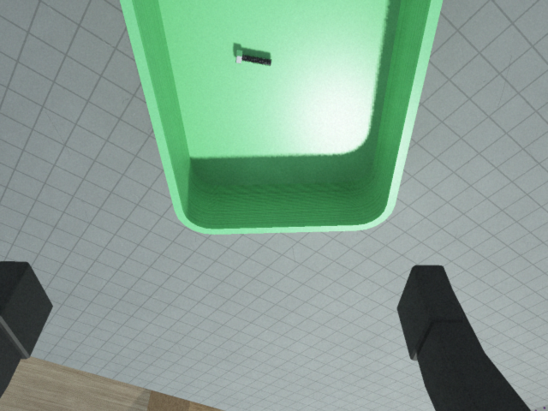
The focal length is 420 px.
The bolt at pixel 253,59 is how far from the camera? 214mm
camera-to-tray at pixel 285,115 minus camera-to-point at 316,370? -225mm
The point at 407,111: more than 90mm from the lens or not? yep
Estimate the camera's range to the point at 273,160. 264mm
